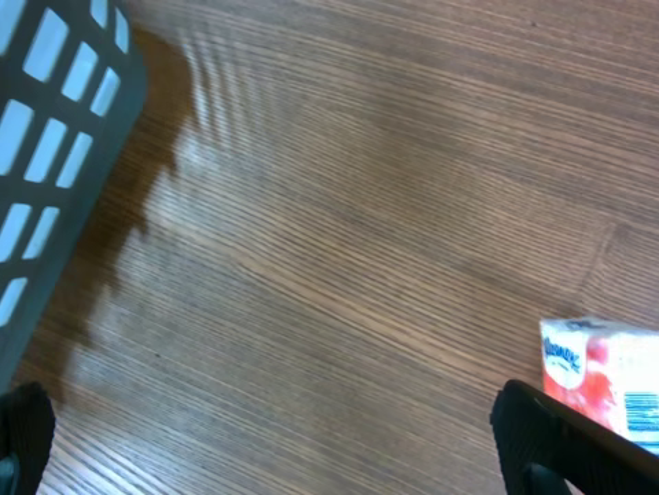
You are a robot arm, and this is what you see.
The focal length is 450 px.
Fingertips to the small red-and-pink packet: how far, in meters? No need to be exact. Tell me briefly.
Answer: Looks like 0.14 m.
